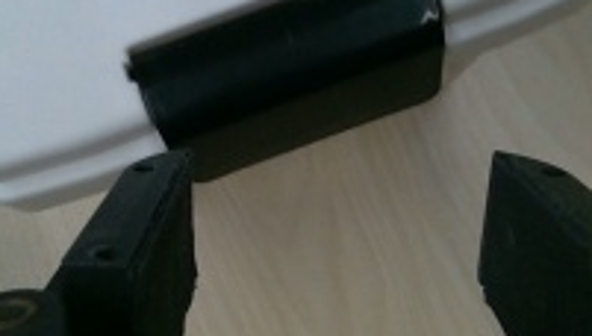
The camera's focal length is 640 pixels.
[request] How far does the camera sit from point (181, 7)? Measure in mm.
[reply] Approximately 140 millimetres.
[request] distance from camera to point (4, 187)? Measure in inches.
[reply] I'd say 5.7 inches.
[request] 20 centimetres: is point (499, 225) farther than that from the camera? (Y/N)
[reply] N
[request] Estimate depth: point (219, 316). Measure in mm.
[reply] 276 millimetres, roughly.
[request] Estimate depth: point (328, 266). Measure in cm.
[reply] I'd estimate 27.8 centimetres.
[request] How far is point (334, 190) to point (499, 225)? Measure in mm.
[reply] Best guess: 183 millimetres.
